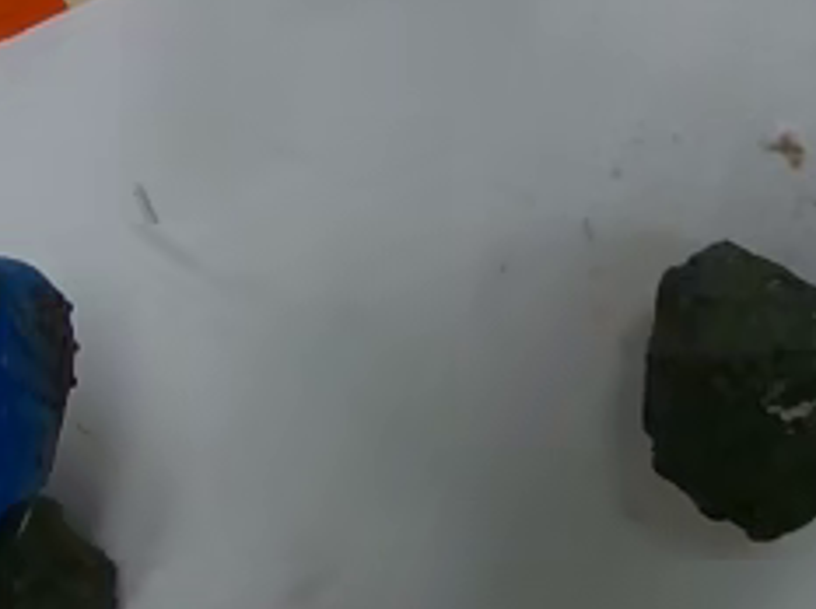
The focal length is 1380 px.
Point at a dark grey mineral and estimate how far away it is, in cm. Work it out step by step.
Position in the image: (779, 383)
Opposite edges: (706, 513), (808, 283)
Span in pixels = √((808 − 706)² + (513 − 283)²) = 252 px
Physical span ≈ 2.2 cm
Distance = focal length × physical span / span in pixels = 1380 × 2.2 / 252 = 12.0 cm
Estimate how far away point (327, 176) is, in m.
0.129
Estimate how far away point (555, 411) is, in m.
0.136
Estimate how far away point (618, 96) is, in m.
0.126
